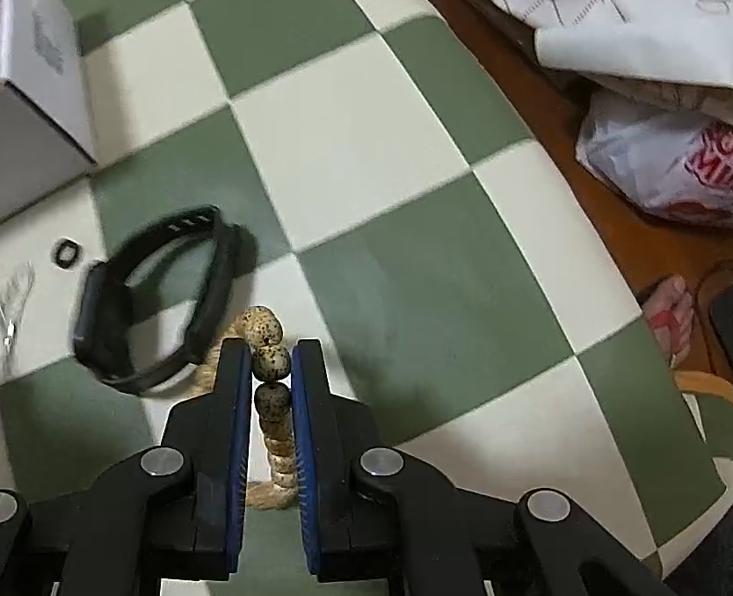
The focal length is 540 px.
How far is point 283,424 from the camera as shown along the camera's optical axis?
123 mm

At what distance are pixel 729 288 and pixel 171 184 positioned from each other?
0.644 meters

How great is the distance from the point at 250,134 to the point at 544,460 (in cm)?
16.8

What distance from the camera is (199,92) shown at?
8.74 inches

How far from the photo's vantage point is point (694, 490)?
0.522 ft

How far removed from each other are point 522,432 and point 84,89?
24.7 centimetres

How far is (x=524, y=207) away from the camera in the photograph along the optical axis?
0.630 feet

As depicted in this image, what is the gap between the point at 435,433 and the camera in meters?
0.176

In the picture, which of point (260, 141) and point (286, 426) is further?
point (260, 141)

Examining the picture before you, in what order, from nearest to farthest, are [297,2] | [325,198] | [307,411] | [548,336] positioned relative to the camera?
[307,411] → [548,336] → [325,198] → [297,2]

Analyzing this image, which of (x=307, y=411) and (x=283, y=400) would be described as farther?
(x=283, y=400)

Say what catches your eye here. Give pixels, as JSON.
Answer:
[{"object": "wooden bead bracelet", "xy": [272, 363]}]

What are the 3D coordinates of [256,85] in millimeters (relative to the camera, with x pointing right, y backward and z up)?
(-46, -219, 92)

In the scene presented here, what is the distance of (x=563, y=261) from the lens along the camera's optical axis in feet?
0.608

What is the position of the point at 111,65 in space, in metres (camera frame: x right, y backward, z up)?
(-0.128, -0.234, 0.117)

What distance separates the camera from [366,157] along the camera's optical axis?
0.670 ft

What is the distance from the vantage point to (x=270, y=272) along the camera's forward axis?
0.196 meters

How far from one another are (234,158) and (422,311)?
9.8 centimetres
